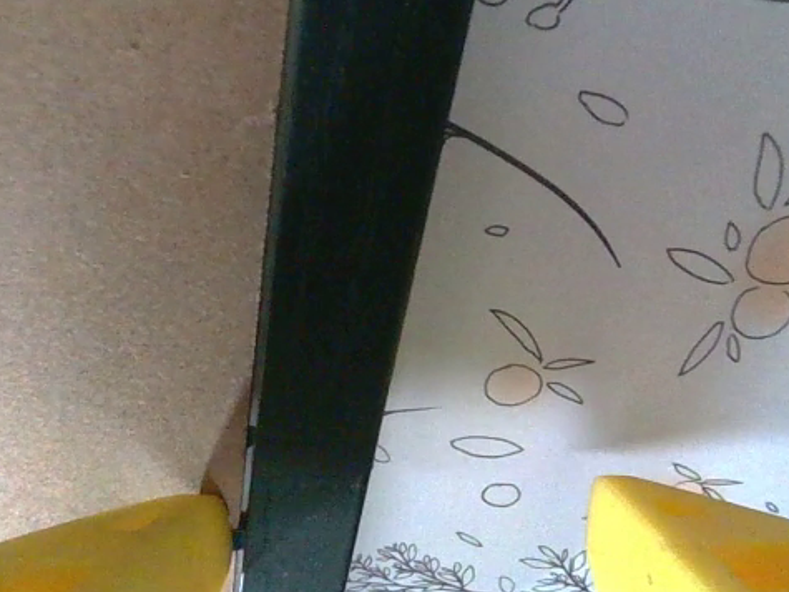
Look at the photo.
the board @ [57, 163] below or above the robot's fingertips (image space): Above
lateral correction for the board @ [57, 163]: Left 4 centimeters
